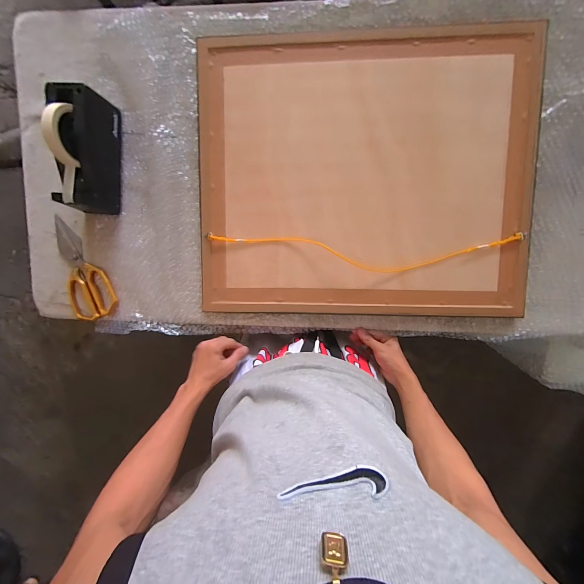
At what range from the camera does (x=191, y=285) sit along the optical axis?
58.8cm

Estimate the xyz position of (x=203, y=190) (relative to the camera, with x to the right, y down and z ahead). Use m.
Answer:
(-0.169, -0.196, 0.553)

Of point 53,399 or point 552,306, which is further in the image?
point 53,399

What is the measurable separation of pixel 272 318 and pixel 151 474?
0.311m

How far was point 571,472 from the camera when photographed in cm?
130.2

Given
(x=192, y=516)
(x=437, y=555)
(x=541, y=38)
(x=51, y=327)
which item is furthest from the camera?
(x=51, y=327)

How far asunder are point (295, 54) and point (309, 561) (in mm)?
684

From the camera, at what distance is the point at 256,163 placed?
54.3cm

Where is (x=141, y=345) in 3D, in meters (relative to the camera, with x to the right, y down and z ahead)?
(-0.861, 0.304, 1.642)

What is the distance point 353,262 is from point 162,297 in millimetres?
386

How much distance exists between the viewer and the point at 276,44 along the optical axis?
0.529 m

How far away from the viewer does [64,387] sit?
58.17 inches

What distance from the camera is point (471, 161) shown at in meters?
0.513

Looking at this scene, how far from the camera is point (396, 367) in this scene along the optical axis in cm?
53.1

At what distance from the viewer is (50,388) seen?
1446 millimetres

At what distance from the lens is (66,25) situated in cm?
55.5

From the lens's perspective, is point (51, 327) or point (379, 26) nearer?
point (379, 26)

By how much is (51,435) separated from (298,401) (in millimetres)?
1902

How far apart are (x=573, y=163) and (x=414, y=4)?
0.398 meters

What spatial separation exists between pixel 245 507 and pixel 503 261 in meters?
0.572

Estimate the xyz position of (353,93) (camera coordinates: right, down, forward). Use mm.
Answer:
(108, -352, 508)

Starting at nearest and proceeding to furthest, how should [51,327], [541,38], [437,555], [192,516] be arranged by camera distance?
[437,555]
[192,516]
[541,38]
[51,327]
